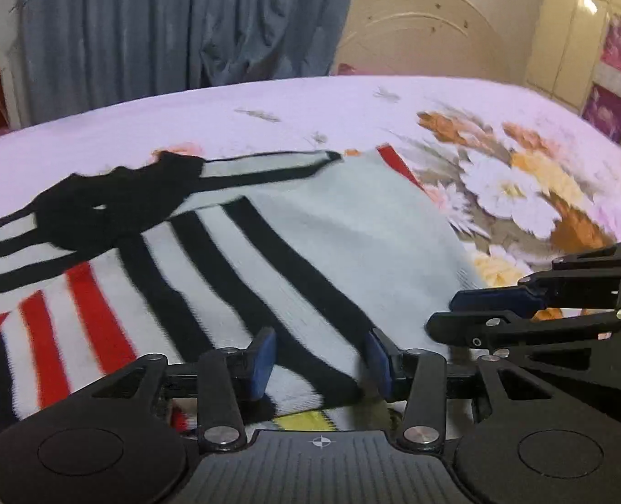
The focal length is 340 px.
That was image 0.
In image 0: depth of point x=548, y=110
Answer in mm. approximately 618 mm
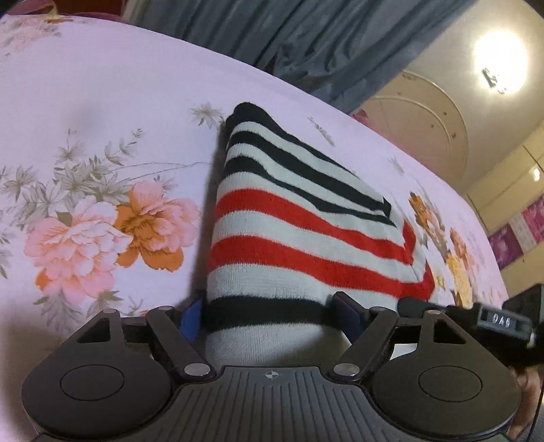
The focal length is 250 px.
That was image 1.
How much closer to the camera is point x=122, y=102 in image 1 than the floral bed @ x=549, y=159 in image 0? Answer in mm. 220 mm
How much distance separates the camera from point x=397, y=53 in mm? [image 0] approximately 1629 mm
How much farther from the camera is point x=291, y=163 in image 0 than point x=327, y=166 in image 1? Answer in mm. 56 mm
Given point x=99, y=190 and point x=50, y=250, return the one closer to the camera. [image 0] point x=50, y=250
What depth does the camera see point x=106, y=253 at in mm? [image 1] approximately 125 mm
